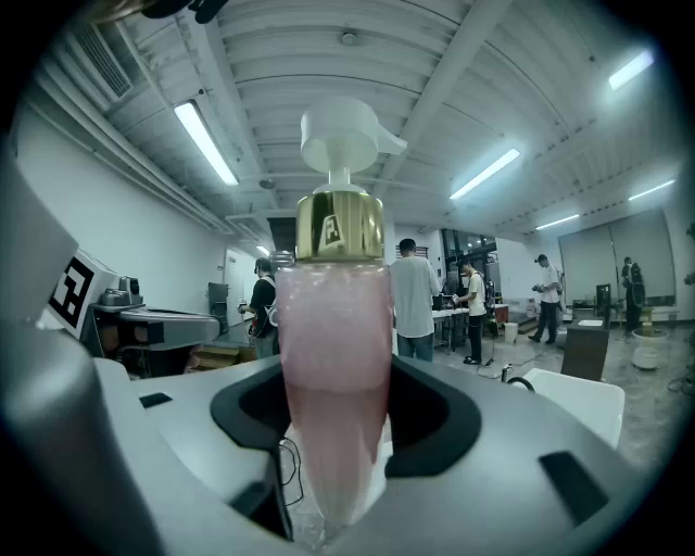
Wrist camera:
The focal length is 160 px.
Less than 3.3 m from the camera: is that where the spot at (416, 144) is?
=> Yes
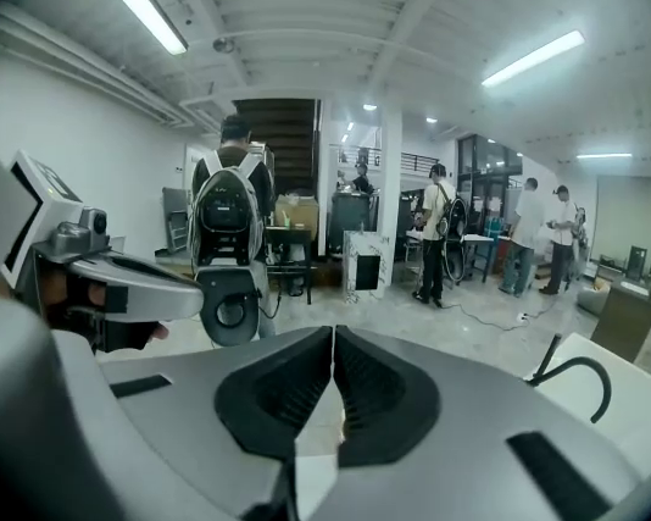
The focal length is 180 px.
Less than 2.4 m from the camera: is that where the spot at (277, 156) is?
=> No
